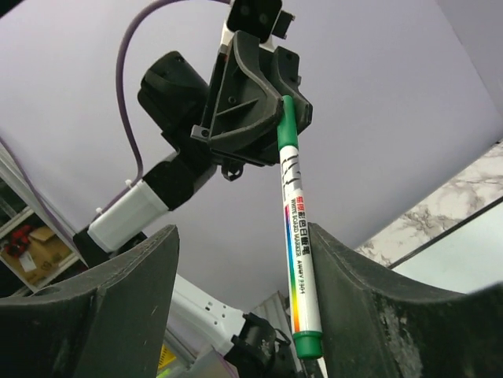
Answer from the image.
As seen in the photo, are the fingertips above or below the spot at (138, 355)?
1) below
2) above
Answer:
2)
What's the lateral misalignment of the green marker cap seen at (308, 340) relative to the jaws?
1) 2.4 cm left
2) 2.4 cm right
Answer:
2)
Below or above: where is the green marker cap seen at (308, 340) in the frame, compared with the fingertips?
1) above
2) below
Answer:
2)
